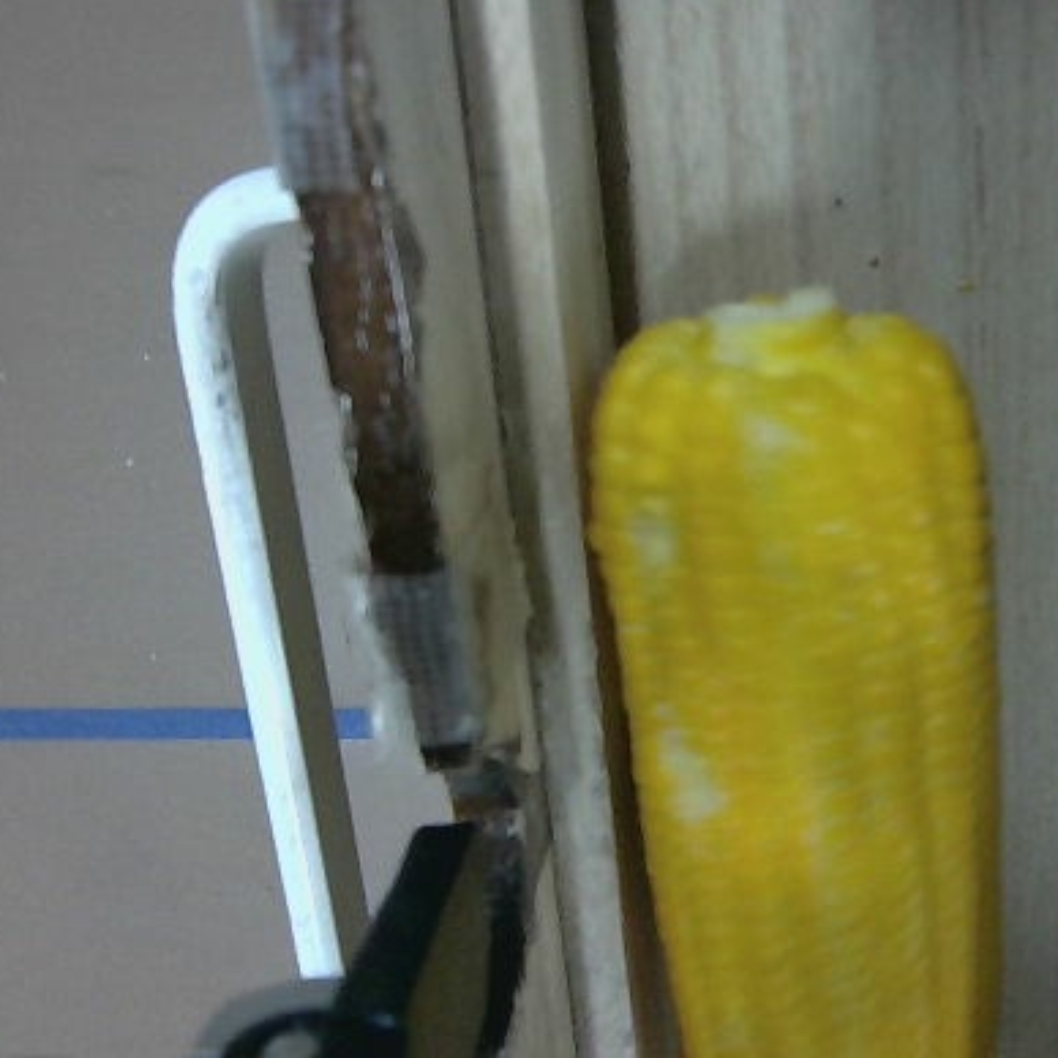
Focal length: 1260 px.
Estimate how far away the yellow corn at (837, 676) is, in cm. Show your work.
True size ≈ 4.8 cm
Edge pixels: (626, 685), (994, 670)
Apparent size = √((994 - 626)² + (685 - 670)²) = 368 px
Distance from the camera = focal length × true size / apparent size = 1260 × 4.8 / 368 = 16.4 cm
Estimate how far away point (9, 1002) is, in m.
0.385
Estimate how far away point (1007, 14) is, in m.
0.178
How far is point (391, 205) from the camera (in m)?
0.124
